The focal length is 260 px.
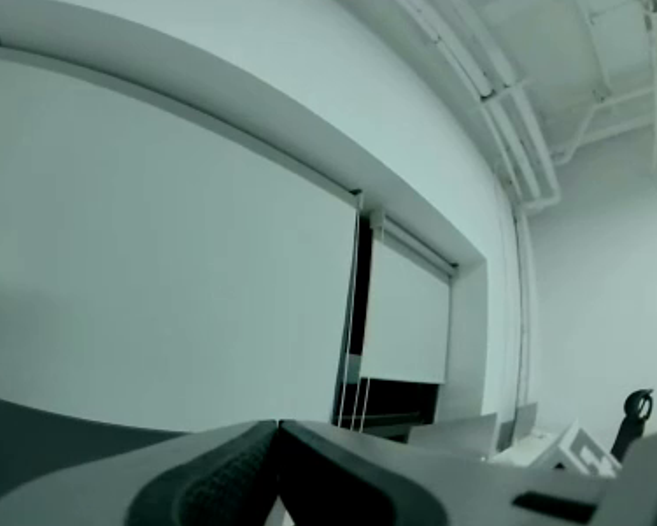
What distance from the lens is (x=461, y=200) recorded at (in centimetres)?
126.8

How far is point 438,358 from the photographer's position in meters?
1.23

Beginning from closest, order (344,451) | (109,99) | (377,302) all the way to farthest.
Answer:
(344,451), (109,99), (377,302)

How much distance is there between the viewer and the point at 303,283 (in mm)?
723

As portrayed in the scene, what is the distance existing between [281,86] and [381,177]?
0.43m

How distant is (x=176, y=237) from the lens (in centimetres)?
51.6

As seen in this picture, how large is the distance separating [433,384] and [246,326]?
1107mm

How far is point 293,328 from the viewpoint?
670mm

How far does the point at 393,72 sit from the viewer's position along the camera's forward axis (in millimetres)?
1139

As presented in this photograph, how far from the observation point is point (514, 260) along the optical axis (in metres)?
1.88

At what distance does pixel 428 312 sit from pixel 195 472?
4.204 ft

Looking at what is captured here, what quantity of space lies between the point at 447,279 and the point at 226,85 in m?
1.33

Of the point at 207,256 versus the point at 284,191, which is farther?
the point at 284,191

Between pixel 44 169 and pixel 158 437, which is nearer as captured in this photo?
pixel 158 437

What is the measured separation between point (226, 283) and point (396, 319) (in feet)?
2.35

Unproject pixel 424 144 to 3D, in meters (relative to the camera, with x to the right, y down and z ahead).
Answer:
(0.427, -0.511, 1.117)

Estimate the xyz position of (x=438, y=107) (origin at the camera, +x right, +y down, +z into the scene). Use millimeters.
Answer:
(665, -898, 1442)

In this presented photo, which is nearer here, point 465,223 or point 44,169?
point 44,169

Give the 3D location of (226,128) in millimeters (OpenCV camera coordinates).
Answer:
(-267, -381, 662)

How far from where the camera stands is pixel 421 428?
63.2 cm

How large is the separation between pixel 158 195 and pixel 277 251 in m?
0.33

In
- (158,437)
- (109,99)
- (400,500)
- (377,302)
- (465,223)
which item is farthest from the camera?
(465,223)

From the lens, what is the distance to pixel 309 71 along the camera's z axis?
0.71 metres
